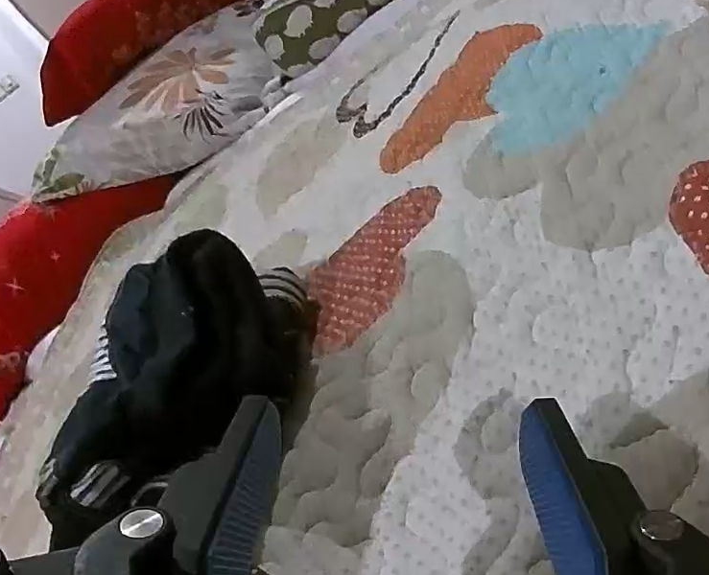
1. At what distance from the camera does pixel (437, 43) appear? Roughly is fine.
About 39 cm
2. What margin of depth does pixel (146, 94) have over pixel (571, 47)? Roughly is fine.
About 55 cm
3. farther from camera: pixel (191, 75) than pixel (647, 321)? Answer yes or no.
Yes
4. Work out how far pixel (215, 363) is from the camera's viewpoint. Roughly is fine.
About 23 cm
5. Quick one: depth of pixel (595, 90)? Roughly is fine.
About 22 cm
